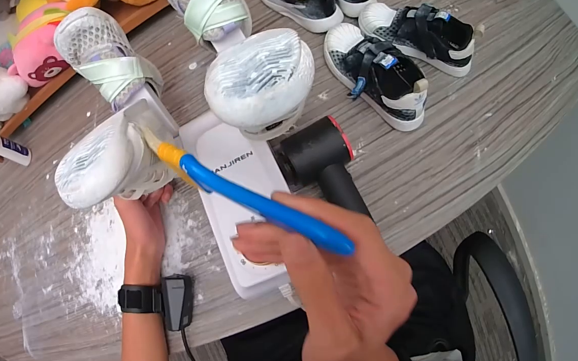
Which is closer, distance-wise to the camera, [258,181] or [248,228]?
[248,228]

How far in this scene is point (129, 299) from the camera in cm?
32.0

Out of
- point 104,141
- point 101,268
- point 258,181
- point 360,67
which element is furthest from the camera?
point 101,268

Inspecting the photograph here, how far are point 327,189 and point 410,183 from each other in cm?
10.8

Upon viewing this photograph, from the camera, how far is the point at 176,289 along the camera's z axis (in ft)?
1.102

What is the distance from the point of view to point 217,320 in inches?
14.15

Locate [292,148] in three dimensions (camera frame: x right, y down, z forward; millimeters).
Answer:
(4, -34, 335)

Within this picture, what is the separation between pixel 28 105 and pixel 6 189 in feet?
0.715

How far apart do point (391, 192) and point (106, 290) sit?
424 mm

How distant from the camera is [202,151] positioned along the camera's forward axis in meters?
0.335

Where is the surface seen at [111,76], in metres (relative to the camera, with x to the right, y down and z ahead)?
(-0.188, -0.115, 0.285)

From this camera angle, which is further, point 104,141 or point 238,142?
point 238,142

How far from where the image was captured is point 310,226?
6.20 inches

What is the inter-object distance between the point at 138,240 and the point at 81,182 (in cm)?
18.7

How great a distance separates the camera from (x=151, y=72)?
0.327 metres

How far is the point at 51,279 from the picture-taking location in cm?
41.1

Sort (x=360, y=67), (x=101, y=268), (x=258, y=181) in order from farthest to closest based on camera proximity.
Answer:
(x=101, y=268) > (x=360, y=67) > (x=258, y=181)

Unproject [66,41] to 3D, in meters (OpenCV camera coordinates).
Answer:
(-0.226, -0.150, 0.242)

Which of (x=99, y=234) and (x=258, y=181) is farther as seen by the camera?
(x=99, y=234)

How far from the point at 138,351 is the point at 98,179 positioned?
26.7cm

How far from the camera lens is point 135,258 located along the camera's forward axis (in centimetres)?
33.0

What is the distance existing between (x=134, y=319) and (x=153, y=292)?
0.044 metres

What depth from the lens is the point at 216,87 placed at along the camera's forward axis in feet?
0.560
